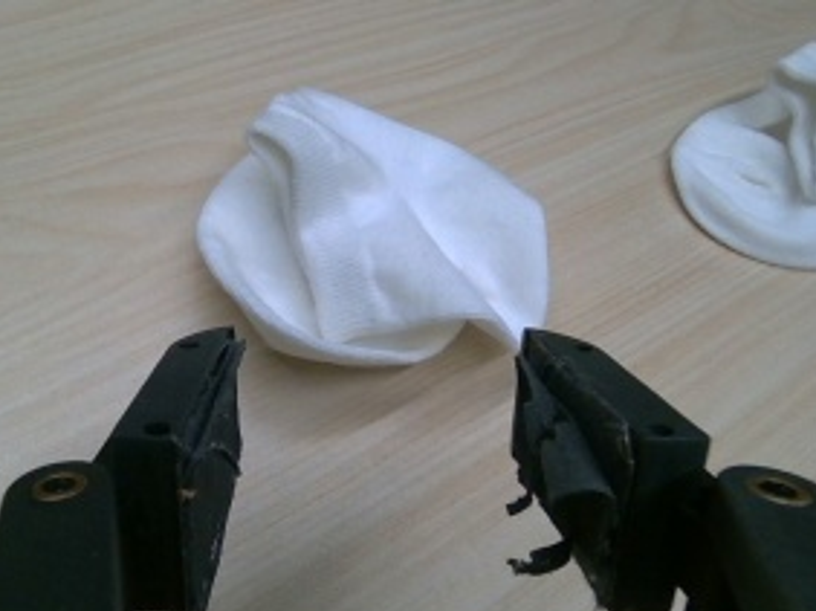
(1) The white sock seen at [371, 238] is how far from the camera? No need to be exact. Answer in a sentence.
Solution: From the look of it, the white sock seen at [371, 238] is 15 cm from the camera.
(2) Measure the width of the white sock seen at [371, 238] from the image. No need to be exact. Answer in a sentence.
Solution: The breadth of the white sock seen at [371, 238] is about 10 cm.
